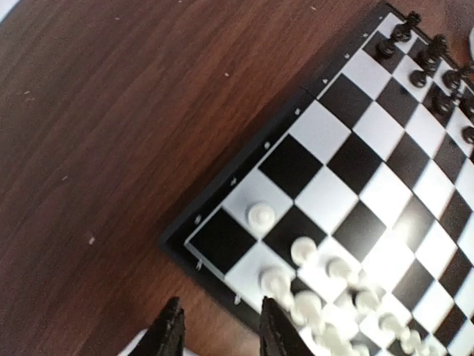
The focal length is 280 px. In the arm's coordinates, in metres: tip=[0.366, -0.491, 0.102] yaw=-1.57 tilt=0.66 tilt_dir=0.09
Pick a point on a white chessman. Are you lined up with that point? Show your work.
White chessman: pixel (304, 250)
Where the gripper would land if lowered vertically: (229, 279)
Error right in the image ≈ 0.045 m
Error up in the image ≈ 0.018 m
Image right, in the arm's axes = (cos(yaw), sin(yaw)) = (cos(-1.57), sin(-1.57)) = (0.001, -1.000)
Image up, in the arm's axes = (-sin(yaw), cos(yaw)) = (1.000, 0.001)
Move = error right × image right + error up × image up = 0.045 × (0.001, -1.000) + 0.018 × (1.000, 0.001) = (0.018, -0.045) m
New position = tip + move = (0.366, -0.491) + (0.018, -0.045) = (0.384, -0.536) m
Length of the move = √(0.018² + (-0.045)²) = 0.048 m
Lined up (within 0.02 m)? 0.048 ≥ 0.02, so no
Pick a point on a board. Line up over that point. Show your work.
Board: pixel (364, 172)
Where the gripper would land if lowered vertically: (229, 279)
Error right in the image ≈ 0.089 m
Error up in the image ≈ 0.066 m
Image right, in the arm's axes = (cos(yaw), sin(yaw)) = (cos(-1.57), sin(-1.57)) = (0.001, -1.000)
Image up, in the arm's axes = (-sin(yaw), cos(yaw)) = (1.000, 0.001)
Move = error right × image right + error up × image up = 0.089 × (0.001, -1.000) + 0.066 × (1.000, 0.001) = (0.066, -0.089) m
New position = tip + move = (0.366, -0.491) + (0.066, -0.089) = (0.432, -0.580) m
Length of the move = √(0.066² + (-0.089)²) = 0.111 m
Already lined up (within 0.02 m)? 0.111 ≥ 0.02, so no
